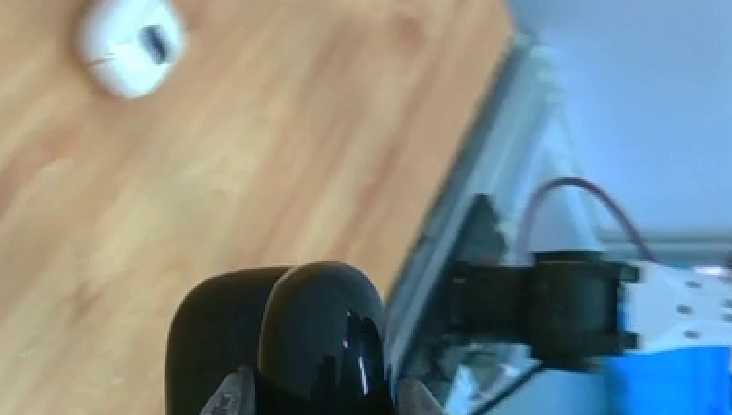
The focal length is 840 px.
<question>Say the depth of the surface at (516, 141). Report lengths in m. Return JSON.</question>
<answer>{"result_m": 0.816}</answer>
<question>Say the depth of the surface at (220, 98). Report lengths in m. Return JSON.</question>
<answer>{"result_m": 0.474}</answer>
<question>Looking at this photo, what's the depth of the surface at (363, 361), in m? Return JSON.</question>
<answer>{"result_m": 0.136}</answer>
